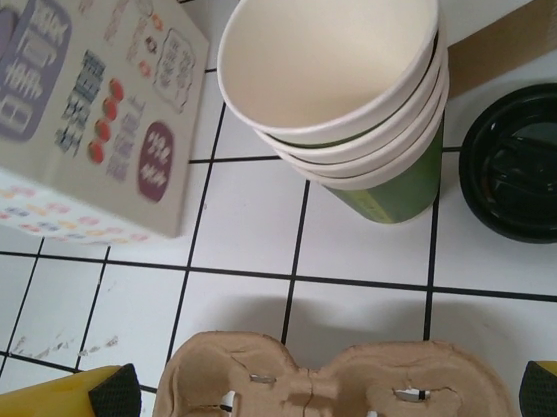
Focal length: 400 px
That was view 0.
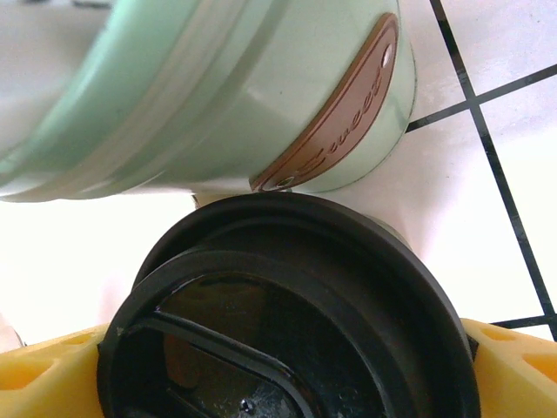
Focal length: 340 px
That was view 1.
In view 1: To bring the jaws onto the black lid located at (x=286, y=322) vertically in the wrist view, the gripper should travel 2.6 cm up.
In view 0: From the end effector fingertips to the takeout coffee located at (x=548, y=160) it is 20.7 cm.
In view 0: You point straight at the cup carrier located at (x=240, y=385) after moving 6.0 cm to the left and 14.8 cm down.
